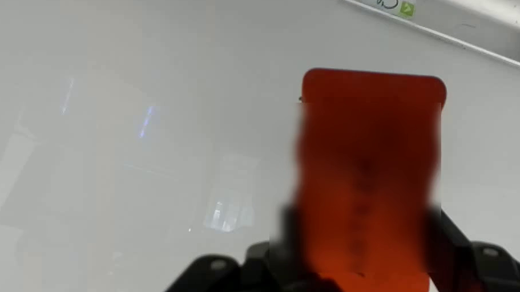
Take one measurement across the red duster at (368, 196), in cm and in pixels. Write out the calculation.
Actual size ≈ 4.9 cm
Edges: (297, 192), (427, 201)
Apparent size = √((427 − 297)² + (201 − 192)²) = 130 px
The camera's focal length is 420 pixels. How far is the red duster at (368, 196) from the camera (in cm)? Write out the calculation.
Depth = focal length × actual size ÷ apparent size = 420 × 4.9 ÷ 130 = 15.8 cm
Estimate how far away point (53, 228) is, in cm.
32.6
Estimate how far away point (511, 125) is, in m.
0.316
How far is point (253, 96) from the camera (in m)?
0.300
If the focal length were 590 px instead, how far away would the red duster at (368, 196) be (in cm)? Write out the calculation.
Depth = focal length × actual size ÷ apparent size = 590 × 4.9 ÷ 130 = 22.2 cm
